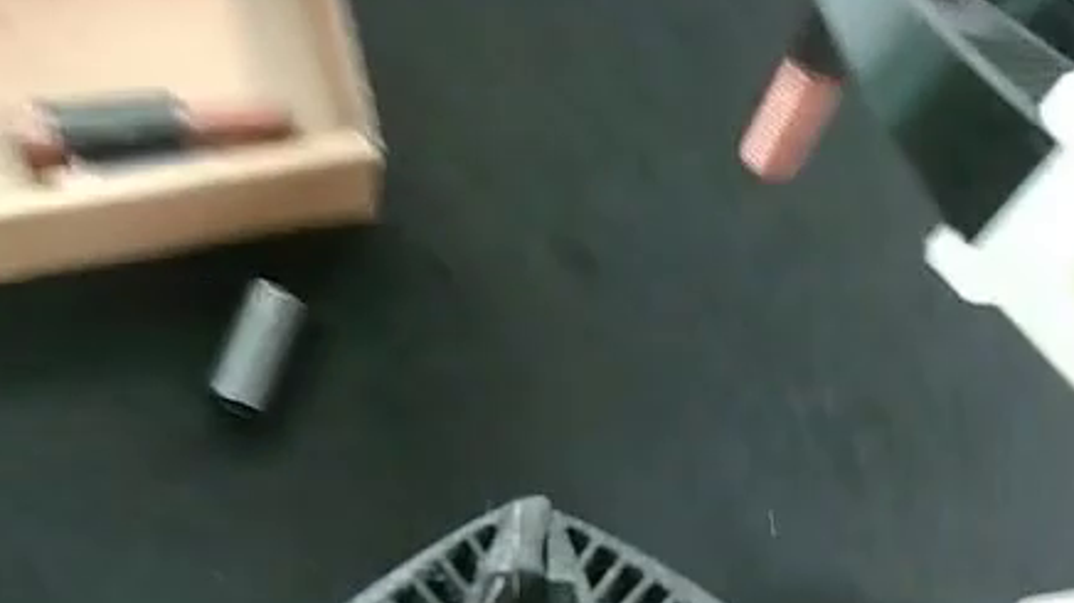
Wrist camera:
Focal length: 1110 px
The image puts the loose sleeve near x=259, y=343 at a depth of 12in.
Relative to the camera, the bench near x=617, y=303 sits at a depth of 14in.
